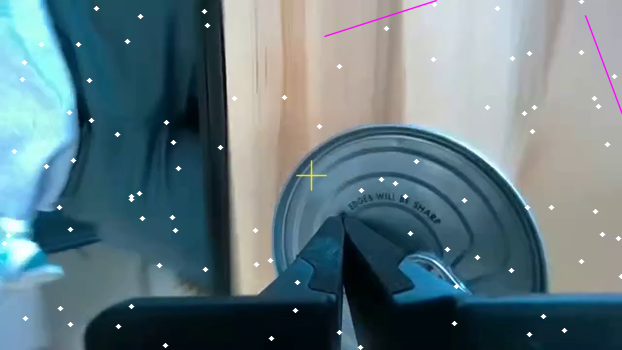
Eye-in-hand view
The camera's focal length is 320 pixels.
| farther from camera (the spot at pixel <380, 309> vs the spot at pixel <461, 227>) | The spot at pixel <461, 227>. |
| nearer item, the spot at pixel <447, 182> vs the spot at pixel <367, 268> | The spot at pixel <367, 268>. |
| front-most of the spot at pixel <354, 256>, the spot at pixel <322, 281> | The spot at pixel <322, 281>. |
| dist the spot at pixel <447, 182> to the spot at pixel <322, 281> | 0.058 m. |
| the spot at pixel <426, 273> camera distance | 0.066 m. |
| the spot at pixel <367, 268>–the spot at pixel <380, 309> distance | 0.010 m. |
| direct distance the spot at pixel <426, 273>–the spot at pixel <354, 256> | 0.023 m. |
